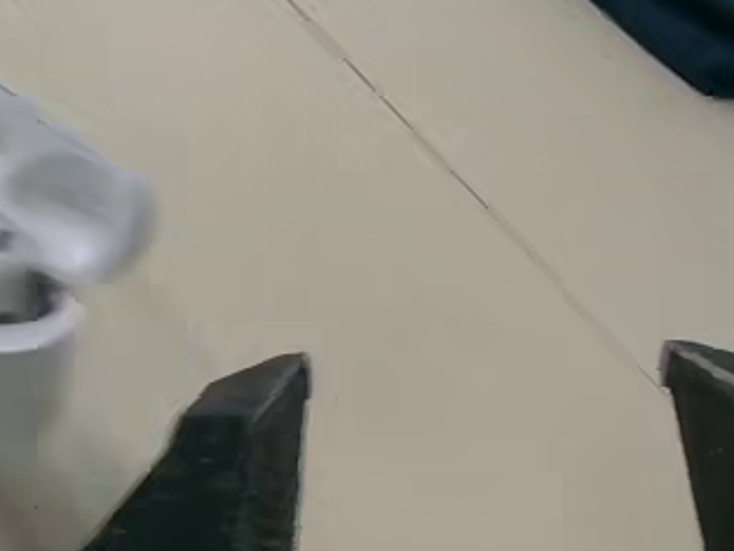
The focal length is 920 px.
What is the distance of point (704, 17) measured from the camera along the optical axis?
544 mm

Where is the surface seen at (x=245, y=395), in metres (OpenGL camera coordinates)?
(-0.011, -0.011, -0.086)

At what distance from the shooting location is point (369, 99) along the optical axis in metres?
0.45

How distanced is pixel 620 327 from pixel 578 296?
0.070 feet

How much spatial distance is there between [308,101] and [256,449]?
37.5 centimetres

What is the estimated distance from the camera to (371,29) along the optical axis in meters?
0.50

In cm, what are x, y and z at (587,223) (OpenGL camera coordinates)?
(10.1, 2.4, -41.7)

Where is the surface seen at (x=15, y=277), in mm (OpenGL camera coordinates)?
(-53, 0, -143)

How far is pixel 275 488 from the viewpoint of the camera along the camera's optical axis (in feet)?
0.26

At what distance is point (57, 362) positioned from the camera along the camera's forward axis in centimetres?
14.4

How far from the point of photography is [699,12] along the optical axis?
0.55 meters

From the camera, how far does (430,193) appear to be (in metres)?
0.41

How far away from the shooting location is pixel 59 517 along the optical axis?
25.5cm

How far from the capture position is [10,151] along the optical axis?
0.489ft

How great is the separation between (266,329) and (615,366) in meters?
0.14
